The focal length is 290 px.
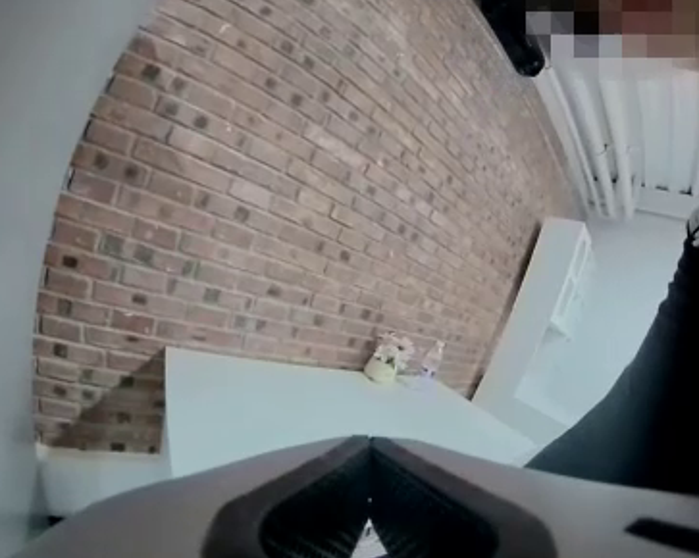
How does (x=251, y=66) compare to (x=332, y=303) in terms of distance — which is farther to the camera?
(x=332, y=303)

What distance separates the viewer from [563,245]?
1657mm

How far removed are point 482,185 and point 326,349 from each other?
1.106 metres

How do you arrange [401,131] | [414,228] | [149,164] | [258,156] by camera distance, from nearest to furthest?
[149,164] < [258,156] < [401,131] < [414,228]

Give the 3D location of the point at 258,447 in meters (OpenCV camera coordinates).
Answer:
(-0.179, 0.322, 0.498)

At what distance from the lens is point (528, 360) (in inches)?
63.34

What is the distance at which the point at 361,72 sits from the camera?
2.767 ft

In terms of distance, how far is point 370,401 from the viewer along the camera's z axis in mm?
923

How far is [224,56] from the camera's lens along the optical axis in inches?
24.62

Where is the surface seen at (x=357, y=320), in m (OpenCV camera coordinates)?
(0.028, 0.156, 1.087)

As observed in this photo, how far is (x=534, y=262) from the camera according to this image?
176.9 centimetres

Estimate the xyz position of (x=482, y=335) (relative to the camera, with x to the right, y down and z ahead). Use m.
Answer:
(0.865, 0.365, 1.753)

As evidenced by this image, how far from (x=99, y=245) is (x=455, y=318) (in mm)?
1524

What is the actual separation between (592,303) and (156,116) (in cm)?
337.4

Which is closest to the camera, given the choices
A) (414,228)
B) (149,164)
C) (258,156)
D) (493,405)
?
(149,164)

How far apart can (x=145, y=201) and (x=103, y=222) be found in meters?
0.114

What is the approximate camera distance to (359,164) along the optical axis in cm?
92.9

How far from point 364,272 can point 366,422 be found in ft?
1.717

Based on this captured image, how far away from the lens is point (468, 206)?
133.6 centimetres

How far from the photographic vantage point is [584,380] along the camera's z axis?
217.0cm

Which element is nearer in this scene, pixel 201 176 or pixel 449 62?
pixel 201 176

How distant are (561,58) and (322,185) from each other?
1630 millimetres

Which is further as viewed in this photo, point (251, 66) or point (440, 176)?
point (440, 176)
